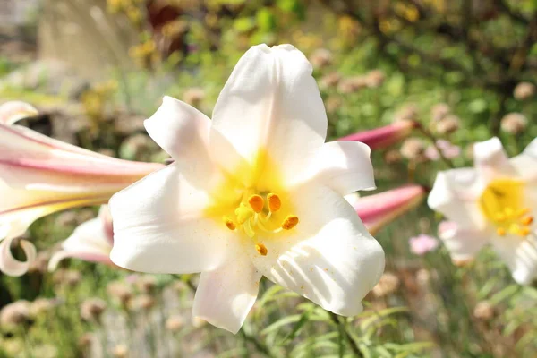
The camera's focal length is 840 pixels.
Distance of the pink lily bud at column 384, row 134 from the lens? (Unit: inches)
18.3 inches
